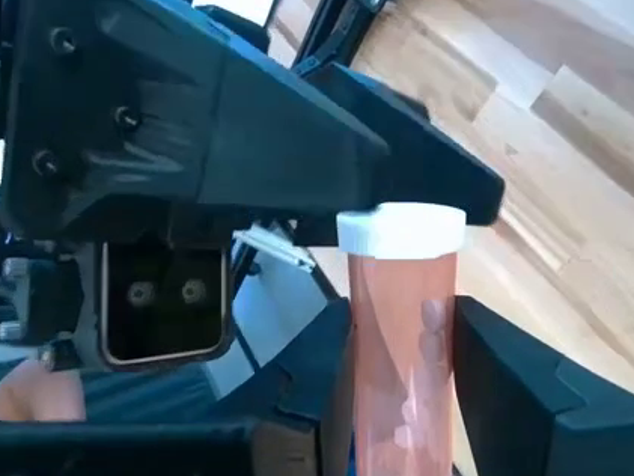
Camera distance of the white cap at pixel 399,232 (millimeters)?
approx. 92 millimetres
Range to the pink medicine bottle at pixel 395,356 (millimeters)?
approx. 96 millimetres
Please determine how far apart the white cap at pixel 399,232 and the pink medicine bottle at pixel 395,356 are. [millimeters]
approx. 25 millimetres
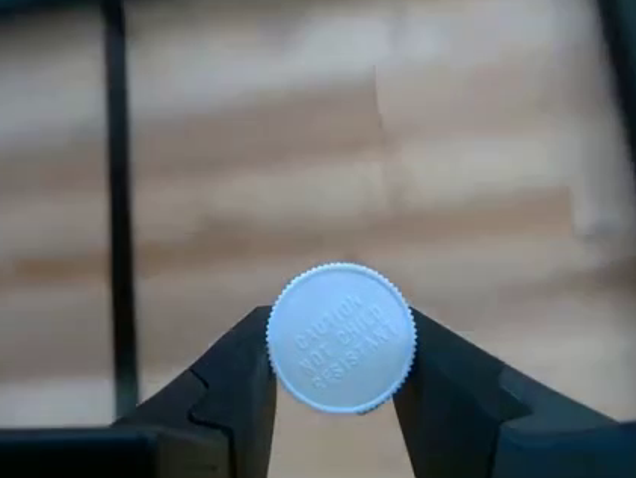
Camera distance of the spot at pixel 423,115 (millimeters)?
approx. 234 millimetres
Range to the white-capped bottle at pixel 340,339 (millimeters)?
approx. 84 millimetres
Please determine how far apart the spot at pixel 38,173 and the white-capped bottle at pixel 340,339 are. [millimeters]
approx. 215 millimetres
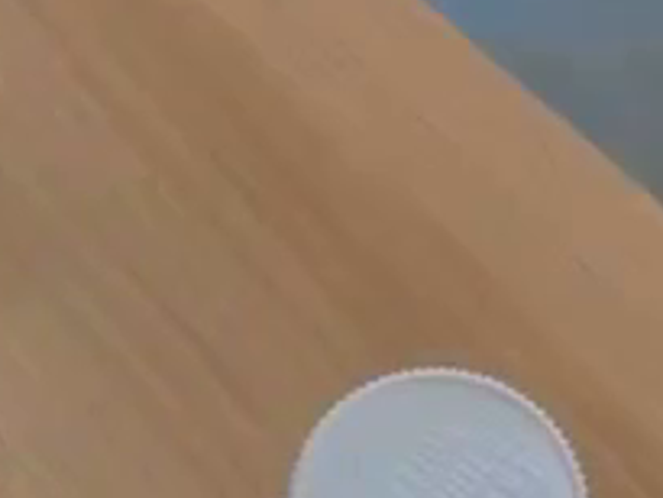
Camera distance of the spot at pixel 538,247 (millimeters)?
approx. 179 millimetres
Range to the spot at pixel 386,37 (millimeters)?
approx. 199 millimetres
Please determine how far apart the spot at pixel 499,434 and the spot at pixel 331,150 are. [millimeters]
approx. 103 millimetres
